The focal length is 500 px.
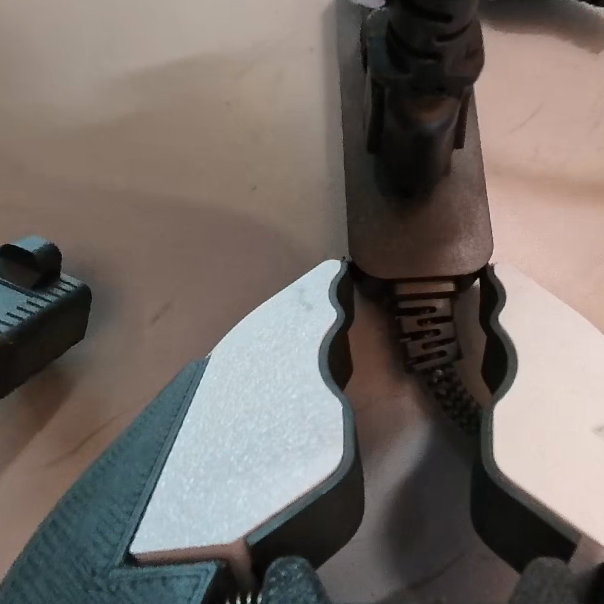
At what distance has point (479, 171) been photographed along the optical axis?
12.7 centimetres

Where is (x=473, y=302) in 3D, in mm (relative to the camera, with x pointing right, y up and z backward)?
(52, 0, -143)

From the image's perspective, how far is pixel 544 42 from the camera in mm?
162

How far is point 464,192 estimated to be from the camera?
126 millimetres

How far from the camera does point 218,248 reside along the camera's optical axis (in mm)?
160

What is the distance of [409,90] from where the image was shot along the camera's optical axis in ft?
0.302

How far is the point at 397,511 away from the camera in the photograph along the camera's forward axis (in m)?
0.133

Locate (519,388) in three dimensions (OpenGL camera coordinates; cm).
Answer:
(3.8, -1.5, -8.0)

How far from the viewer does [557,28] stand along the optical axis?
16.3 centimetres

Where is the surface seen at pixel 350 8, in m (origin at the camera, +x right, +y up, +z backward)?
(0.018, 0.098, -0.166)

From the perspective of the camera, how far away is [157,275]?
16.0cm

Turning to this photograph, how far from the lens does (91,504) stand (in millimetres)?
76
